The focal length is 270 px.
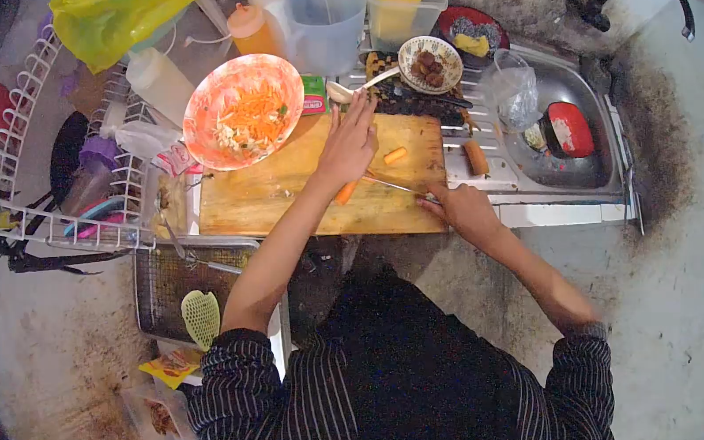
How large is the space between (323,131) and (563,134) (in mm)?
632

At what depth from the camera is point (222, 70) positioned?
33.6 cm

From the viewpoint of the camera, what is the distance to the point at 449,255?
122.0 centimetres

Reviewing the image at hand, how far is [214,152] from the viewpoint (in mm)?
356

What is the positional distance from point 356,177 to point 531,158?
475 mm

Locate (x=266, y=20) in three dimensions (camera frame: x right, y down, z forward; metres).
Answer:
(-0.130, -0.295, 0.308)

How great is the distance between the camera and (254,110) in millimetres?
366

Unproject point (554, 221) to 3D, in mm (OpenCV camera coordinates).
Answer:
(386, 3, 412)

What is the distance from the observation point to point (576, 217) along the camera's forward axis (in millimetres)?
409

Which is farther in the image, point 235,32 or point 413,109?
point 413,109

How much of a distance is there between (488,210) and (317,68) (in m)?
0.37

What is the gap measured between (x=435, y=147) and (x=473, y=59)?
231mm

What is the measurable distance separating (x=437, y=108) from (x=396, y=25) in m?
0.17

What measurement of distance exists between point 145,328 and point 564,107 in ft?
4.39

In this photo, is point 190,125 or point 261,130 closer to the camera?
point 190,125

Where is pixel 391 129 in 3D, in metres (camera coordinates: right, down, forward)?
(0.061, -0.142, 0.406)

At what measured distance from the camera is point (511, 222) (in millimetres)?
420

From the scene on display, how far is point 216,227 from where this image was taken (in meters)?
0.39

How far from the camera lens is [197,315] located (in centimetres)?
58.7

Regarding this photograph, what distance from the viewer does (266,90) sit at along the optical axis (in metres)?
0.38

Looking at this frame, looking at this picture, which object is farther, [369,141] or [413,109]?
[413,109]
